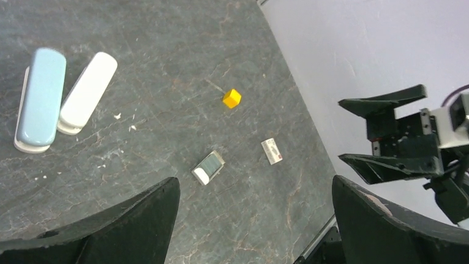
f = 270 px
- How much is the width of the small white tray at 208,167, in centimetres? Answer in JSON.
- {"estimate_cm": 3.4}
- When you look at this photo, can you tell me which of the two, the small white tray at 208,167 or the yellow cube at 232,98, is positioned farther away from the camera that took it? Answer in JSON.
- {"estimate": "yellow cube"}
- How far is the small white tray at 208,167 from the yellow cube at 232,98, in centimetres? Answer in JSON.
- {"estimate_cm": 16.7}
